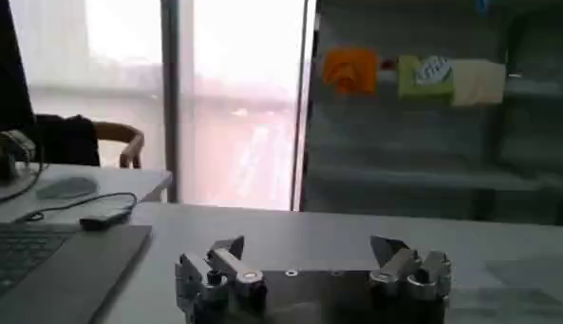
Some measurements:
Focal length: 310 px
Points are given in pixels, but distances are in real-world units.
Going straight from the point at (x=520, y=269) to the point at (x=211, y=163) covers 1.5 metres.
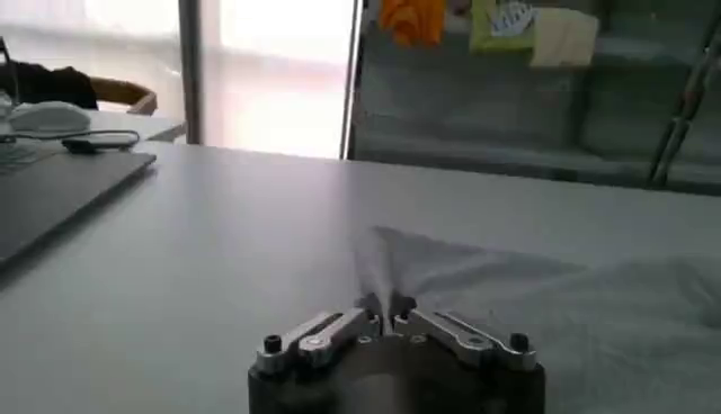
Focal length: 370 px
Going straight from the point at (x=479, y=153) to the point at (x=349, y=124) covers 0.4 metres.
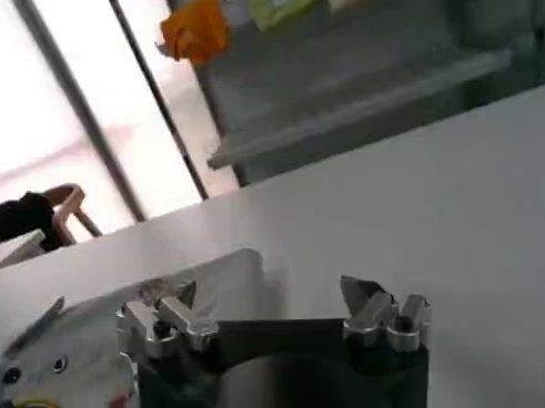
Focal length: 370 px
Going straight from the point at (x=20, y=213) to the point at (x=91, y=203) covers 0.4 metres.
